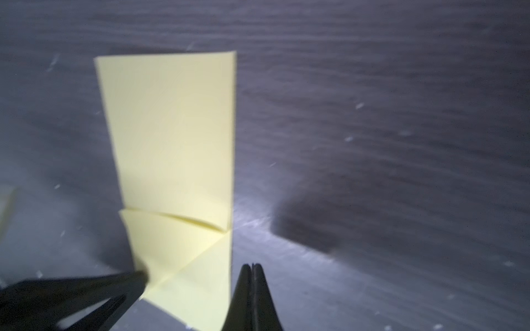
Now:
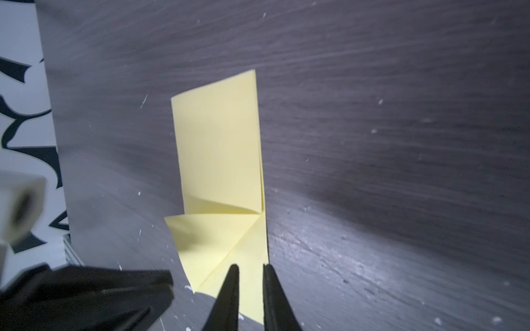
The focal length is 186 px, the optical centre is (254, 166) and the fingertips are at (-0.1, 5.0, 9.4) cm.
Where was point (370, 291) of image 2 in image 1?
[329, 303]
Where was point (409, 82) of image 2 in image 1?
[392, 87]
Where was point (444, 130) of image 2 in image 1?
[420, 146]
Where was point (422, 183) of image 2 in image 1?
[391, 200]
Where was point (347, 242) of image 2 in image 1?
[310, 255]
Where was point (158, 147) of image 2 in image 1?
[80, 129]
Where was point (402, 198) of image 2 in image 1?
[370, 213]
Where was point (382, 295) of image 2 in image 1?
[340, 305]
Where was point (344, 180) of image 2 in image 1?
[312, 190]
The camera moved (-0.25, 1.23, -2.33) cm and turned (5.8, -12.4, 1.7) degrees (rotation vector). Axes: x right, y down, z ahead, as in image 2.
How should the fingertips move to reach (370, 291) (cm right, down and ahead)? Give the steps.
Match in image 1: (329, 303)
Lens distortion: small
With the camera's turn undone = (329, 303) rotated by (-5.8, 12.4, -1.7) degrees = (397, 353)
Shift in y = 353 − 291 = 62 px
Pixels from centre = 353 − 166 = 187 px
Depth = (focal length × move down − pixels from centre × move ahead) / shift = (186 × 1.23 − 187 × (-2.33)) / 62 = (228.78 − (-435.71)) / 62 = 664.49 / 62 = 10.7 cm
Right of the camera ≈ 6.7 cm
Down from the camera ≈ 6.8 cm
From the fingertips = (right, down, depth) − fingertips = (6.7, 6.8, 10.7) − (-0.1, 5.0, 9.4) = (6.8, 1.8, 1.3) cm
Would closing now pinch that exact spot? no
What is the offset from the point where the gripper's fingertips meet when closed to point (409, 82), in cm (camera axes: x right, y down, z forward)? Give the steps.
Match in image 1: (392, 87)
Lens distortion: small
With the camera's turn undone = (392, 87) rotated by (-5.8, 12.4, -1.7) degrees = (456, 89)
Shift in x = 456 − 409 = 47 px
Pixels from centre = 456 − 254 = 202 px
Depth = (focal length × move right − pixels from centre × move ahead) / shift = (186 × (-0.25) − 202 × (-2.33)) / 47 = (-46.5 − (-470.66)) / 47 = 424.16 / 47 = 9.0 cm
Right of the camera ≈ 7.5 cm
Down from the camera ≈ -3.9 cm
From the fingertips = (right, down, depth) − fingertips = (7.5, -3.9, 9.0) − (-0.1, 5.0, 9.4) = (7.6, -8.9, -0.4) cm
Would closing now pinch that exact spot? no
